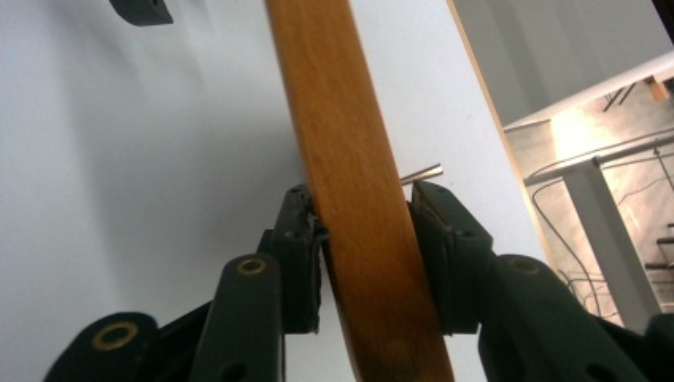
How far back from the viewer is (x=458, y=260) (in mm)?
75

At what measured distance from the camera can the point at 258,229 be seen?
20.2 centimetres

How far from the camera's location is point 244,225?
7.76 inches

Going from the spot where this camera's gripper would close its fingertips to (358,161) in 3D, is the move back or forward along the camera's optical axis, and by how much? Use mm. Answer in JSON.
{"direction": "back", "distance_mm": 25}

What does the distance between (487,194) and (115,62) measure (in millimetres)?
334

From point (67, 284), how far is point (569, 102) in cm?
192.3

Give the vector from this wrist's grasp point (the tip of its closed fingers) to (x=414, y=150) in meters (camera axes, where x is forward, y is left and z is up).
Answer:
(0.195, -0.060, 0.042)

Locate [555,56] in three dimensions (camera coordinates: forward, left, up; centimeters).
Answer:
(149.7, -95.7, 58.5)

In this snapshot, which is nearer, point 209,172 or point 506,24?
point 209,172

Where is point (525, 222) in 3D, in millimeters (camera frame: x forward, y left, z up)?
(394, -216, -36)

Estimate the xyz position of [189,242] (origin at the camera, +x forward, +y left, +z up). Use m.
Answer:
(0.178, 0.075, -0.027)

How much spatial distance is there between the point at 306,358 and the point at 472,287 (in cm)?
14.5

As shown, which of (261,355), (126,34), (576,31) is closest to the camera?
(261,355)

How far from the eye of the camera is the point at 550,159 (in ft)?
7.481

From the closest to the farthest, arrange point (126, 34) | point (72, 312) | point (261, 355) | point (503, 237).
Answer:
point (261, 355)
point (72, 312)
point (126, 34)
point (503, 237)

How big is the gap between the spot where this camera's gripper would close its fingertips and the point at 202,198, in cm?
11.1

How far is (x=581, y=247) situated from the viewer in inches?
81.80

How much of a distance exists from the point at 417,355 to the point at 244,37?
0.224 meters

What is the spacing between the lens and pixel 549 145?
2333 millimetres

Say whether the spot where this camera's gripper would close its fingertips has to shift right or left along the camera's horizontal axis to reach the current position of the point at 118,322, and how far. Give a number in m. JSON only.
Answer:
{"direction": "left", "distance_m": 0.046}

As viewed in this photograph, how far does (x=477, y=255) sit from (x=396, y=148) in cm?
22.5

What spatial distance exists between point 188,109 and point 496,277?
0.604 feet

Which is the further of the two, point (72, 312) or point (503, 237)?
point (503, 237)

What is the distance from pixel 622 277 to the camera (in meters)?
1.396

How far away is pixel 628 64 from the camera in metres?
1.316

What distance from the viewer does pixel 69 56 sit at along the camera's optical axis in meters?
0.167

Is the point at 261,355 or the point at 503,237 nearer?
the point at 261,355
